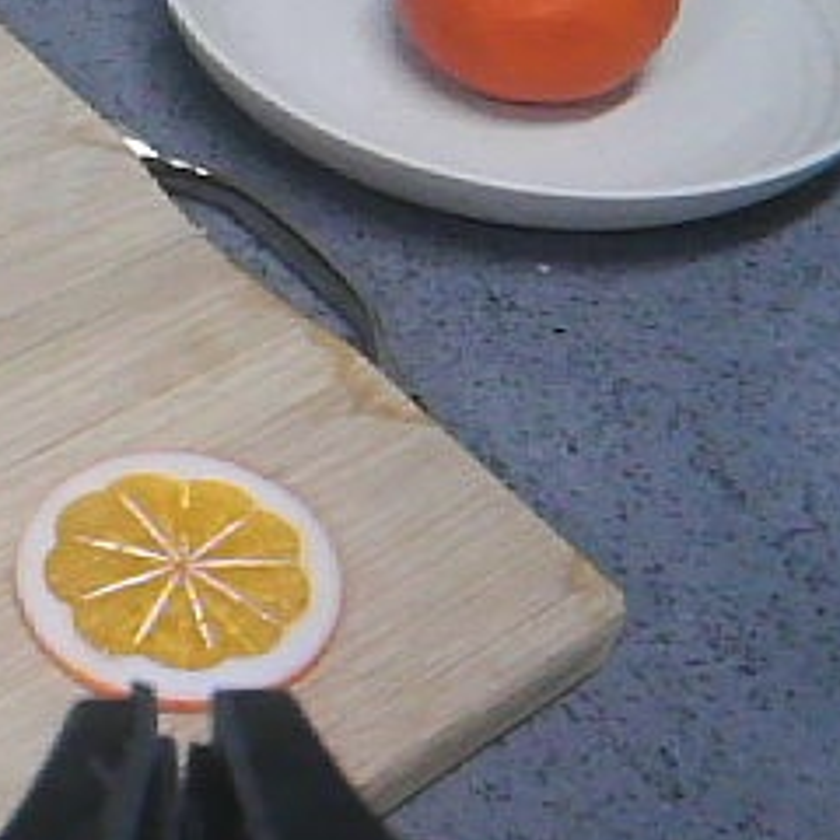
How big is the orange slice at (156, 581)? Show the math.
Actual size ≈ 5.7 cm
Endpoints: (19, 581), (337, 581)
Size in pixels = 337 − 19 = 318 px
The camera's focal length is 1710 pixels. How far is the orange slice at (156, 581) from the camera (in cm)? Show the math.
Distance from the camera = focal length × actual size / size in pixels = 1710 × 5.7 / 318 = 30.7 cm
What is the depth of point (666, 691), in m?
0.317
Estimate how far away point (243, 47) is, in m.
0.450
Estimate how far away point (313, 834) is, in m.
0.098
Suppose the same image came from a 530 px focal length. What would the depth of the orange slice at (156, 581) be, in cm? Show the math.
Distance from the camera = focal length × actual size / size in pixels = 530 × 5.7 / 318 = 9.5 cm
